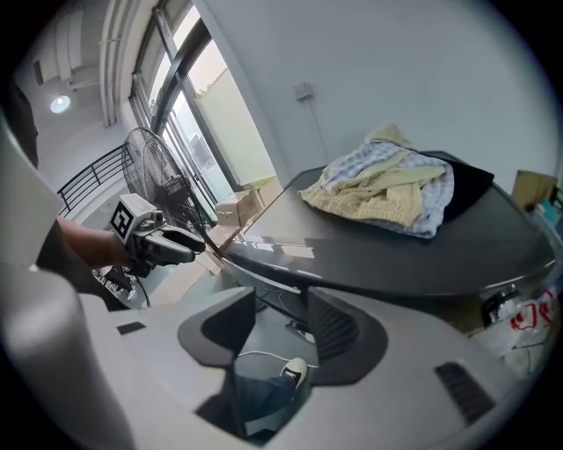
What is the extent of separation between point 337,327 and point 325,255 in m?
0.11

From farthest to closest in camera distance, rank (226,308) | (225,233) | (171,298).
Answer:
(171,298)
(225,233)
(226,308)

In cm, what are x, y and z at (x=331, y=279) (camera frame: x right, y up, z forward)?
(5.5, -6.4, 13.6)

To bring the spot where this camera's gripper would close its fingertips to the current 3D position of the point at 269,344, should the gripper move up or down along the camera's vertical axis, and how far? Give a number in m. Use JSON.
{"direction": "down", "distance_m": 0.784}

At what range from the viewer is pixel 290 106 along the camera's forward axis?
2.026 feet

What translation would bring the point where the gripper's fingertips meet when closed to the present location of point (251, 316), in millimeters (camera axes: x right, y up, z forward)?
(-16, -19, -20)

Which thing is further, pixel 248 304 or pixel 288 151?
pixel 288 151

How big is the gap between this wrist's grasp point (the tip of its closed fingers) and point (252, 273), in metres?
0.11

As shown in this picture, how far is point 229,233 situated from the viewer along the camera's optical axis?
49.85 inches

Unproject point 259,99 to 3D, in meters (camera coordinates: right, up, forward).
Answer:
(-0.135, 0.770, 0.651)

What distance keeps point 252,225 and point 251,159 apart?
4.385 ft

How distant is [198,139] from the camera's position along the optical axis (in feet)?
4.99

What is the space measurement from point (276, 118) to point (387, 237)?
880mm

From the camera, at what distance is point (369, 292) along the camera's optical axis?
109 millimetres

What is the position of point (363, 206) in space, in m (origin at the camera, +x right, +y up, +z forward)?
(0.115, 0.021, 0.168)

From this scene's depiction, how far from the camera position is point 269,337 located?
2.479ft

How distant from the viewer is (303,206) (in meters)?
0.30

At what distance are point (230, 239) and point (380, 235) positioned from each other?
122.7 cm

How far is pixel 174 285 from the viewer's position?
5.556ft

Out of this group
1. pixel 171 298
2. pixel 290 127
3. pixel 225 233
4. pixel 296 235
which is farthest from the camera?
pixel 171 298

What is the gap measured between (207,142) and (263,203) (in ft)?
3.76

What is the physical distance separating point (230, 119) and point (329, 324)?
172.3cm

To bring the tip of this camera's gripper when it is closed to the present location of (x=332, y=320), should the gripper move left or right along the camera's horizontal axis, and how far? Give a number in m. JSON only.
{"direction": "right", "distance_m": 0.039}

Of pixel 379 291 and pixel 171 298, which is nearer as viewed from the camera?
pixel 379 291

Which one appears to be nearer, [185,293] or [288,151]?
[288,151]

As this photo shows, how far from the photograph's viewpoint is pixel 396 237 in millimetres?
137

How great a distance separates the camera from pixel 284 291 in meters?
0.17
